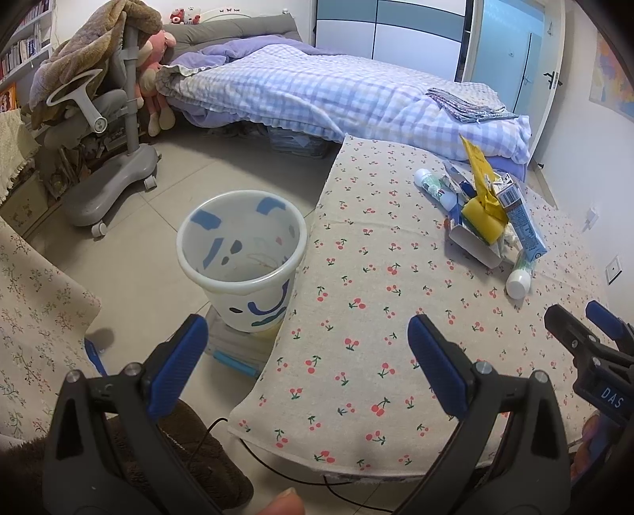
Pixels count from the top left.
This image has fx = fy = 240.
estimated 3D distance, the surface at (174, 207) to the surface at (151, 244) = 0.188 m
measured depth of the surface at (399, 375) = 0.191 m
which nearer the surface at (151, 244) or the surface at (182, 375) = the surface at (182, 375)
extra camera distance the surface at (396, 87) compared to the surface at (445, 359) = 0.468 m
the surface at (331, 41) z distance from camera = 1.951 m
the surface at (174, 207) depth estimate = 0.820 m
